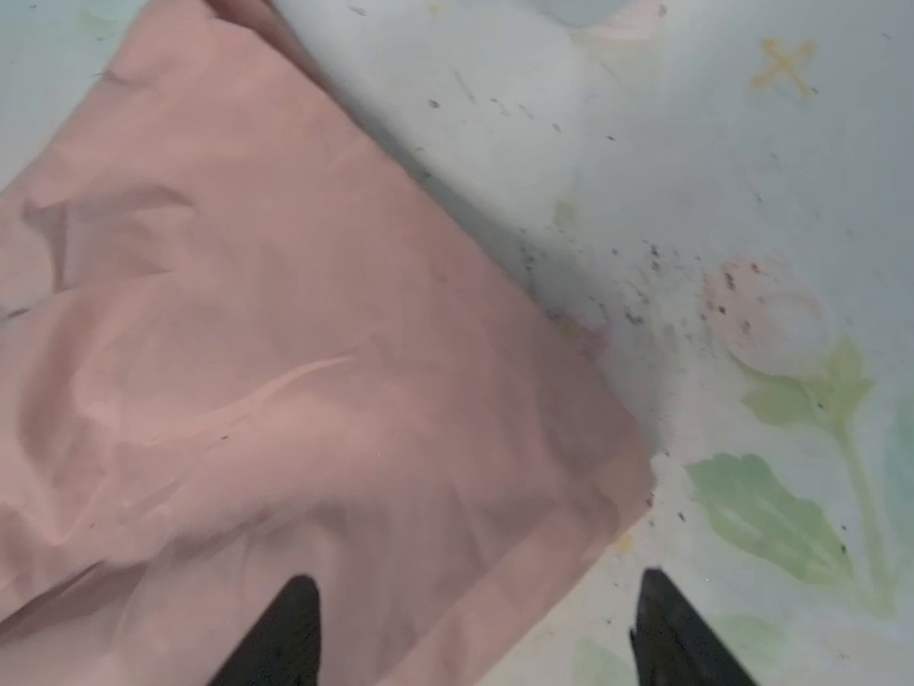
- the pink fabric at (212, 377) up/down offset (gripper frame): Down: 2.0 inches
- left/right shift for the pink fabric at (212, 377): Left: 4.1 inches
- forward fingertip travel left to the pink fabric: 5.1 inches
